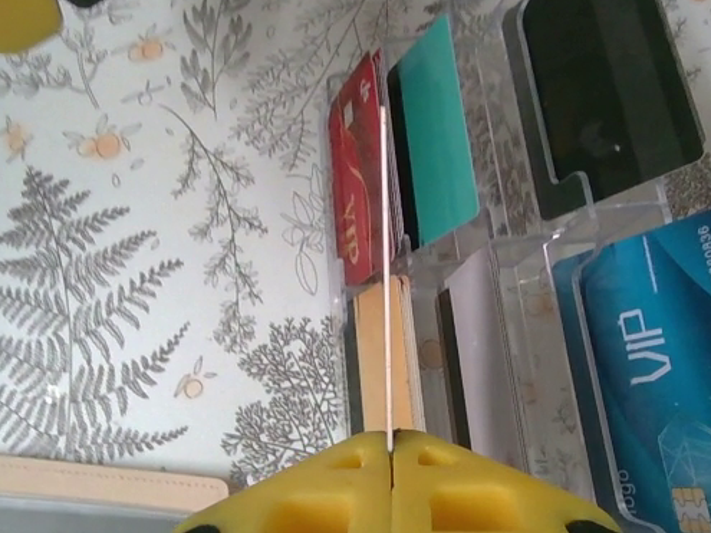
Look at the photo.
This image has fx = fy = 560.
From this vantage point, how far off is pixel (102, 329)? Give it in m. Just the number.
0.247
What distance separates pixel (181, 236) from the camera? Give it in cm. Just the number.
25.9
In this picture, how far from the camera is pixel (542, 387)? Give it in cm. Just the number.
23.6
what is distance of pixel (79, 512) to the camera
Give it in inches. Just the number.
8.5
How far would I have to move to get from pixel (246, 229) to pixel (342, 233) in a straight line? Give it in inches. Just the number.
1.9
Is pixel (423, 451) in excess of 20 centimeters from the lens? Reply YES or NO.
NO
